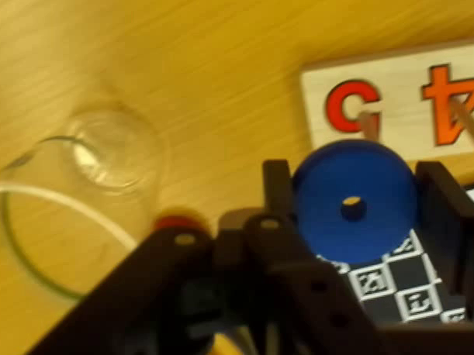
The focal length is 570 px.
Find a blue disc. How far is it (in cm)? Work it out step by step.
Pixel: (354, 179)
Opposite edges: (349, 140), (363, 262)
Span in the image = sqrt((363 - 349)**2 + (262 - 140)**2) = 123 px
Real span ~ 3.6 cm
Depth = focal length * real span / span in the image = 570 * 3.6 / 123 = 16.7 cm
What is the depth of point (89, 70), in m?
0.28
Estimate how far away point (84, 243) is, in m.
0.32
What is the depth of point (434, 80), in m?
0.26
